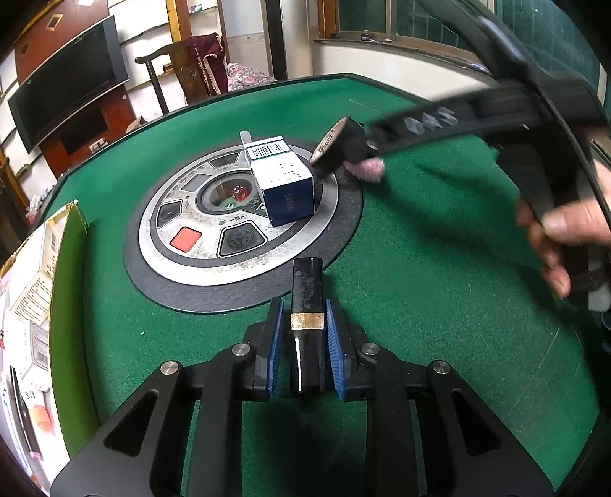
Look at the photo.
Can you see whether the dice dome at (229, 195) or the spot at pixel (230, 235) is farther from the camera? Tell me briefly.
I'd go with the dice dome at (229, 195).
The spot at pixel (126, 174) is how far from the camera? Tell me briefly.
Roughly 0.268 m from the viewpoint.
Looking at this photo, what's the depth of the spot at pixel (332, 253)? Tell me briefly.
Estimated at 0.155 m.
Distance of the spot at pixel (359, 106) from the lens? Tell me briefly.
I'd say 0.345 m.
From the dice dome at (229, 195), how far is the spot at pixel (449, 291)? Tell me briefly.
It's about 0.191 m.
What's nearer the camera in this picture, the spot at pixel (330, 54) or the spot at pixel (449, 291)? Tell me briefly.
Going with the spot at pixel (449, 291).
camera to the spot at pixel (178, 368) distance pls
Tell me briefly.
The depth is 0.062 m.
